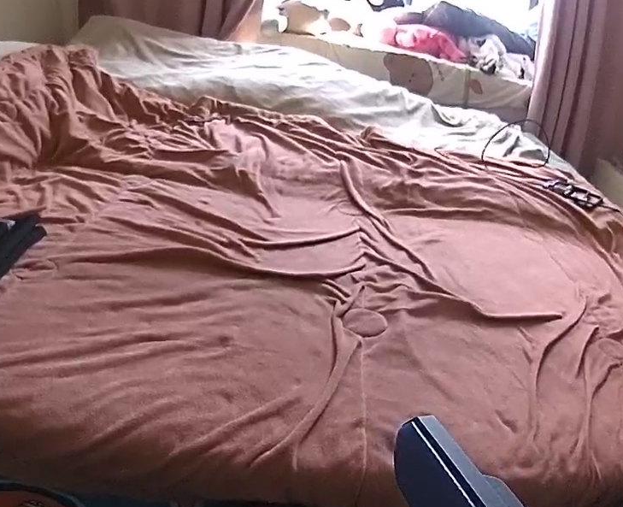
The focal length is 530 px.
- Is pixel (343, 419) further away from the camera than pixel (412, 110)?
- Nope
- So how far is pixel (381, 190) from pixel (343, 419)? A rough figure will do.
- Approx. 60 centimeters
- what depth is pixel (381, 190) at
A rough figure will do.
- Approx. 97 centimeters
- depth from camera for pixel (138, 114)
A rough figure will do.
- Approx. 110 centimeters
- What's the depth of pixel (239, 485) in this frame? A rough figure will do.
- Approx. 37 centimeters
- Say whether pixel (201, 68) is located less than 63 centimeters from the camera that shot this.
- Nope
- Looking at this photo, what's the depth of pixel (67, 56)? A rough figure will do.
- Approx. 113 centimeters
